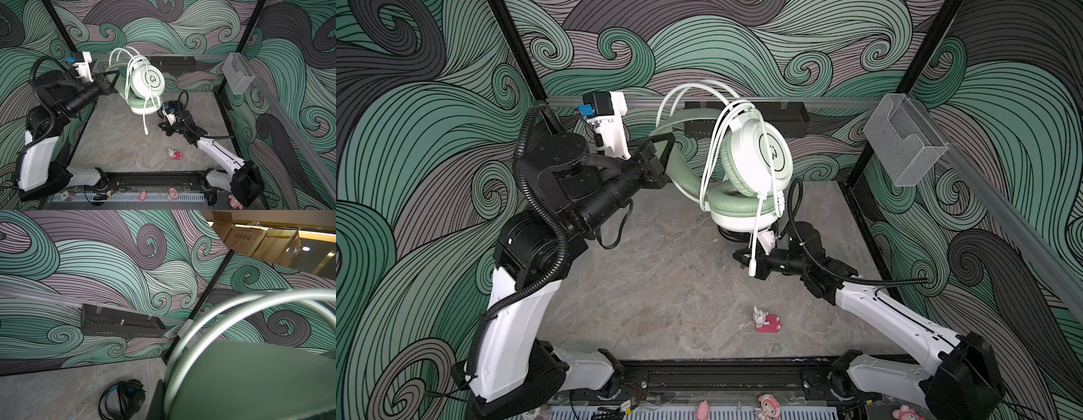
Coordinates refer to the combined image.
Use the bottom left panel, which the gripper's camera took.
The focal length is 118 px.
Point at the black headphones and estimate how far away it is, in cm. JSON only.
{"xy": [125, 397], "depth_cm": 65.1}
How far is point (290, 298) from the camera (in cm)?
6.4
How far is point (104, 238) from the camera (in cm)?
44.2
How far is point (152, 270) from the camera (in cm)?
60.8
